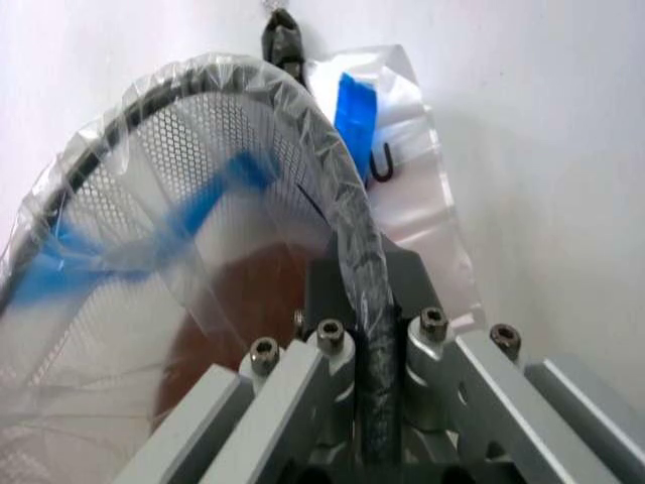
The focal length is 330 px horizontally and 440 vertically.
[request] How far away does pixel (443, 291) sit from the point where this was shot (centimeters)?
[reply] around 35.5 cm
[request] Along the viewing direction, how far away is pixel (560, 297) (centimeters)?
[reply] around 38.2 cm
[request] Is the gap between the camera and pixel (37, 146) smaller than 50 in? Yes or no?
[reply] yes
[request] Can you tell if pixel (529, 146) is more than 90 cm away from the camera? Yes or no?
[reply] no
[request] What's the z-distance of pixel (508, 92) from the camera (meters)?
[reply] around 0.371 m
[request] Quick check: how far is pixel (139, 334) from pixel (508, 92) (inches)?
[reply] around 16.0 in
